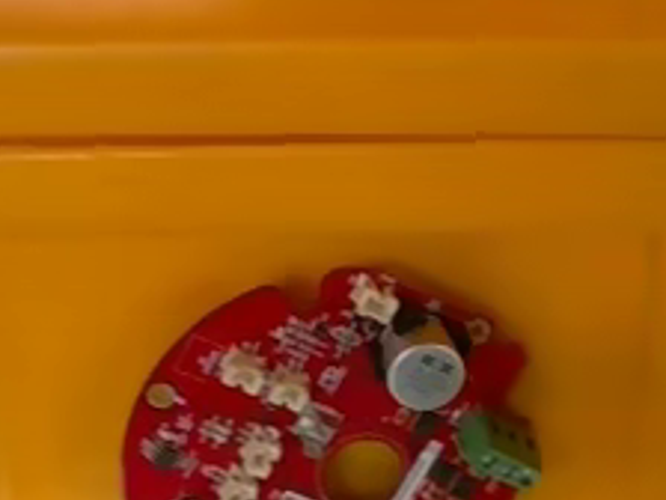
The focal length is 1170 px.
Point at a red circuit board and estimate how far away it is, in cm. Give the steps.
Pixel: (197, 436)
Opposite edges: (128, 430), (459, 459)
Size in the image = √((459 − 128)² + (459 − 430)²) = 332 px
True size ≈ 7.5 cm
Depth = focal length × true size / size in the image = 1170 × 7.5 / 332 = 26.4 cm
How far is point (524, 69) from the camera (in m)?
0.182
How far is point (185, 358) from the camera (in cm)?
24.7
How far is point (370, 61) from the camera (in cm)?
18.1
